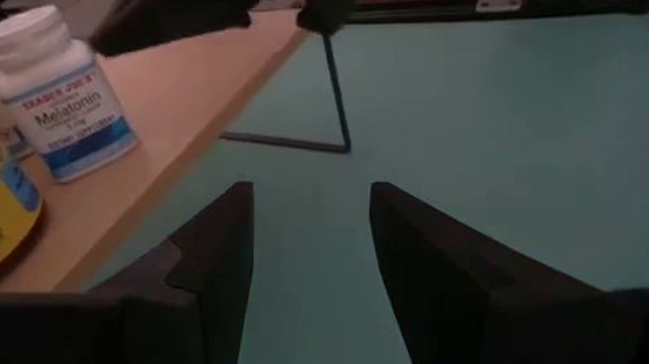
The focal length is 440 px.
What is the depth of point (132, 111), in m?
0.31
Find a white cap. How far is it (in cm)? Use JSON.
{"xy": [30, 34], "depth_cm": 21.6}
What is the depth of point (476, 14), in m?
0.58
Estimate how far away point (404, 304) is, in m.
0.09
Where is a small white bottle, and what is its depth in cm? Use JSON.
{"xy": [55, 90], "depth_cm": 22.4}
